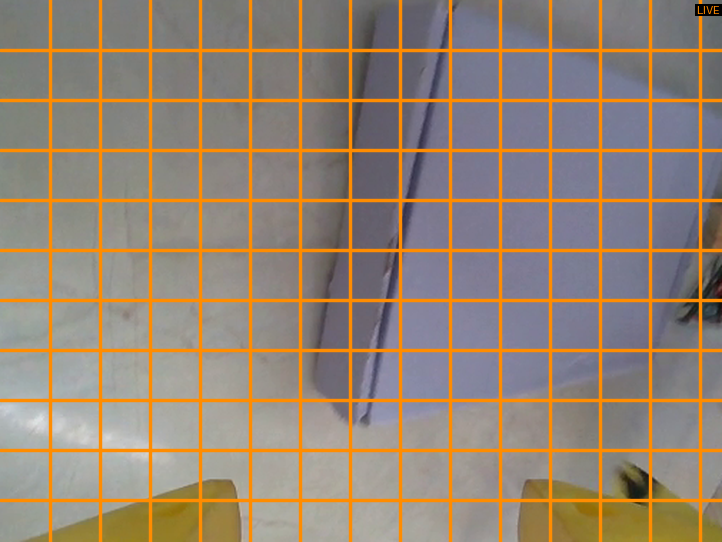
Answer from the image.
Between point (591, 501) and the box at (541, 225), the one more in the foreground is point (591, 501).
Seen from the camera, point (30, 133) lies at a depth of 136 mm.
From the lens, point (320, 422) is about 219 mm away.
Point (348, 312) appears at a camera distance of 190 mm.
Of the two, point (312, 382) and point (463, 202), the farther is point (312, 382).
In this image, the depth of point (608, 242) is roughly 238 mm.
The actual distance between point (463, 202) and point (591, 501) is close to 116 mm.
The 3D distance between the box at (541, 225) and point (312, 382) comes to 103 mm.
